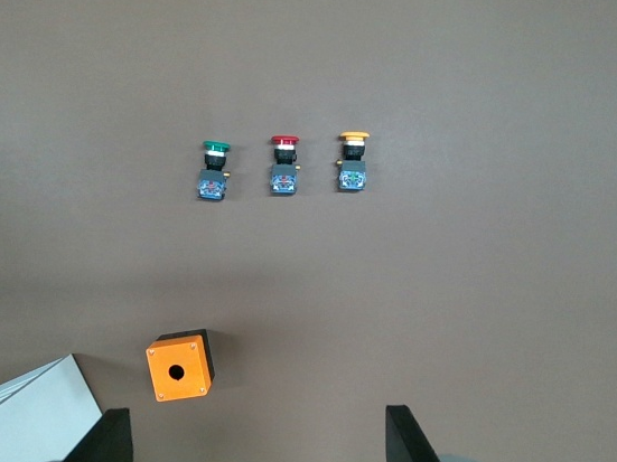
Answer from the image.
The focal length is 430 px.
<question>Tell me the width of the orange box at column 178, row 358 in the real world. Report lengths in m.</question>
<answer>0.083</answer>
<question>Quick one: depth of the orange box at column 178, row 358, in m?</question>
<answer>0.590</answer>
